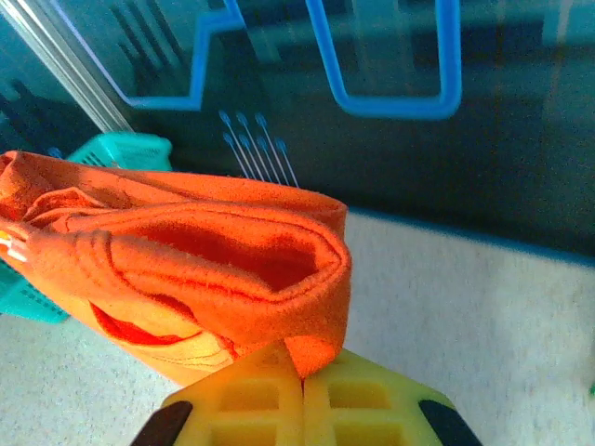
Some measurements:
1. Can you tell how far pixel (47, 309) is from the camera?
51.2 centimeters
2. Now determine: pixel (516, 136) or pixel (282, 325), which is farther from the camera?
Pixel (516, 136)
3. Where along the depth axis is pixel (560, 343), counting from the camera?
30.4 centimeters
4. Pixel (304, 334) vs pixel (509, 397): is the first one farther from the camera?
No
